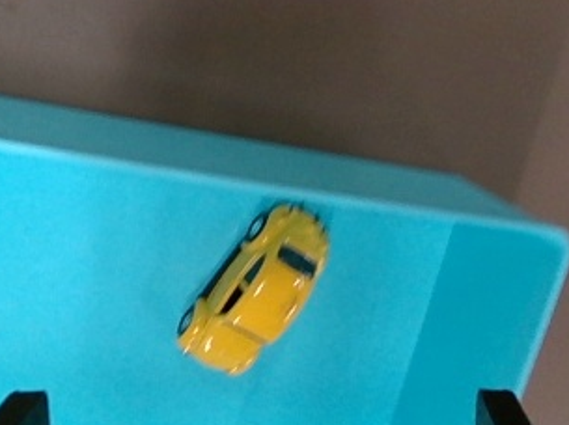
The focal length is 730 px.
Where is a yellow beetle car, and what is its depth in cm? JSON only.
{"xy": [260, 289], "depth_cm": 39.4}
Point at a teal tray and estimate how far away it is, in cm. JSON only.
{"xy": [28, 248], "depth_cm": 39.1}
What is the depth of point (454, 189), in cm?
40.5
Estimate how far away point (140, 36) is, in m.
0.378
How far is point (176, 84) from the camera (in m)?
0.390
